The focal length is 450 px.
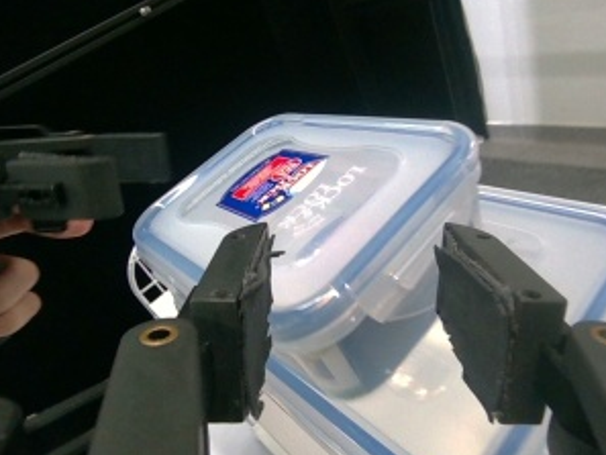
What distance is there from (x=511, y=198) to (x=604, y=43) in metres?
1.62

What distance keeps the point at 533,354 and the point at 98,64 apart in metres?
1.19

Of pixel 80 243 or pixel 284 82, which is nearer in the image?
pixel 80 243

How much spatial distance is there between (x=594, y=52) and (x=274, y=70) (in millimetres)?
1066

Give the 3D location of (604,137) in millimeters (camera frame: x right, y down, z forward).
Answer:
(1091, -325, 1559)

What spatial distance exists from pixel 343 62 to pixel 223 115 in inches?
18.44

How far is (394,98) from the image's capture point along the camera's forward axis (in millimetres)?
1503

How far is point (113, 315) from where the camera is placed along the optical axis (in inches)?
49.82

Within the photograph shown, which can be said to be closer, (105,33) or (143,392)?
(143,392)

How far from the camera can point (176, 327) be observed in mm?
73

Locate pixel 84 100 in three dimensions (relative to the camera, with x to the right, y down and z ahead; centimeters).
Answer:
(-51.4, -29.9, 106.5)

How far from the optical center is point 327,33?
1.42 meters

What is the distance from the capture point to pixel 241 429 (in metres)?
0.48

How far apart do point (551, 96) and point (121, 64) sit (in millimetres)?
1489

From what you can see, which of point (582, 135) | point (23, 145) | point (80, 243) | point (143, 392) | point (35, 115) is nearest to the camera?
point (143, 392)

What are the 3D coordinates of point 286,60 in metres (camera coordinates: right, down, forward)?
(-0.048, -0.513, 1.367)

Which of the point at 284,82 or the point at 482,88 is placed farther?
the point at 482,88

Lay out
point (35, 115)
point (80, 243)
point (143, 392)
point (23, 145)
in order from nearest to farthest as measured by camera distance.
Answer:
point (143, 392)
point (23, 145)
point (35, 115)
point (80, 243)

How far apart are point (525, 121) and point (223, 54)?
1.25 metres

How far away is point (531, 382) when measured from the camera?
2.95 inches

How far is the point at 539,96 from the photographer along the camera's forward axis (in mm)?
1676

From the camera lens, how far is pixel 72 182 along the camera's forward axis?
16.3 centimetres

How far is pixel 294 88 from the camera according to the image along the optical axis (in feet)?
4.64
